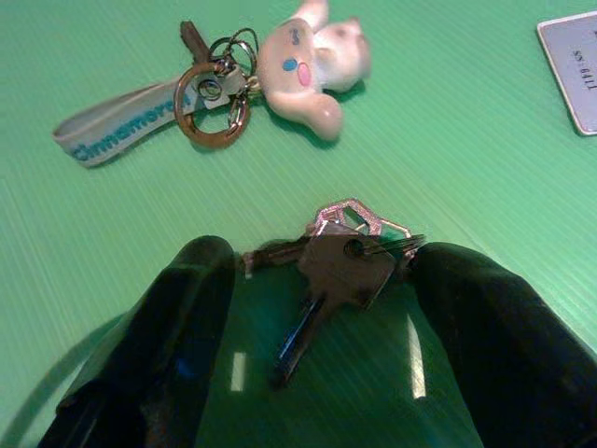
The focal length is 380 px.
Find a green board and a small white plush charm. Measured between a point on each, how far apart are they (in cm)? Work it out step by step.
Green board: at (459, 145), depth ≈ 13.4 cm
Small white plush charm: at (308, 56), depth ≈ 12.6 cm
Difference across the image ≈ 6.0 cm
Depth difference = 13.4 - 12.6 = 0.8 cm
Distance = √(difference across the image² + depth difference²) = √(6.0² + 0.8²) = 6.1 cm
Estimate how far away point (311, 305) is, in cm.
10.9
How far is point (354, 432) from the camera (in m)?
0.10
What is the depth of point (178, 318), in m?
0.07
